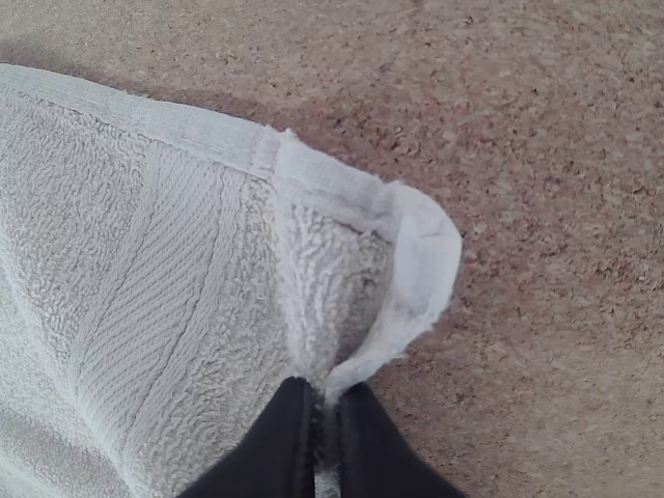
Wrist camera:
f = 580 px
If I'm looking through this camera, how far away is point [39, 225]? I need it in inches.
5 in.

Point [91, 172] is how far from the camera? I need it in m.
0.12 m.

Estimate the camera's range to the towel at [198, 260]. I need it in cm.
11 cm.

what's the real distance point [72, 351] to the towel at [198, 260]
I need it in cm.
5 cm.

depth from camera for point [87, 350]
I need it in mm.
126 mm.

